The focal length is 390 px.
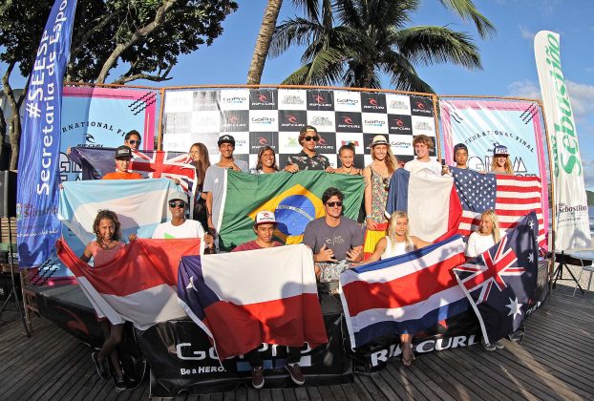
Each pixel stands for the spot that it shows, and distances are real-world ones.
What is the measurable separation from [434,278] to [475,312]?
691 mm

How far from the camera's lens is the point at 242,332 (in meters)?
3.61

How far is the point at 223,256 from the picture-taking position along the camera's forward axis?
376 cm

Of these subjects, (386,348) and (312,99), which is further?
(312,99)

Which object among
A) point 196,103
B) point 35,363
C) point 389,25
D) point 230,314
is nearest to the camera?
point 230,314

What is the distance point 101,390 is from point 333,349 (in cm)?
225

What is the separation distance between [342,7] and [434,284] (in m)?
13.3

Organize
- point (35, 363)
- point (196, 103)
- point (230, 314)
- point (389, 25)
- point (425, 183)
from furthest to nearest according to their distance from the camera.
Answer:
point (389, 25)
point (196, 103)
point (425, 183)
point (35, 363)
point (230, 314)

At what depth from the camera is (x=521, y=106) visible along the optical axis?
26.3 feet

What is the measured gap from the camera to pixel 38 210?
540cm

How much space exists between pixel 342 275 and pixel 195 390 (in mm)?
1761

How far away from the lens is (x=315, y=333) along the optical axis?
3.74 meters

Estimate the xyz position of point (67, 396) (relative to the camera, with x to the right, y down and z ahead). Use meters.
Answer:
(-2.11, 1.81, 3.60)

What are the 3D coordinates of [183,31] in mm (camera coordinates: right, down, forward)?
(-4077, -6107, 14078)

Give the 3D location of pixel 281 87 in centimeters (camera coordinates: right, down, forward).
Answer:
(-29, -206, 710)

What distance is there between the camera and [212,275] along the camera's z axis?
369 cm

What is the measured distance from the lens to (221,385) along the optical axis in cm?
369

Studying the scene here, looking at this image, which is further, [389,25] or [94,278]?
[389,25]

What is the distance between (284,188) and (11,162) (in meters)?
11.1

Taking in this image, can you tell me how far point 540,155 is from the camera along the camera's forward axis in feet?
26.2

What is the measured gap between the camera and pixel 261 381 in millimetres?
3701

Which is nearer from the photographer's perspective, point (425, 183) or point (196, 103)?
point (425, 183)

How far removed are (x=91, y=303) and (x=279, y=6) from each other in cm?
814
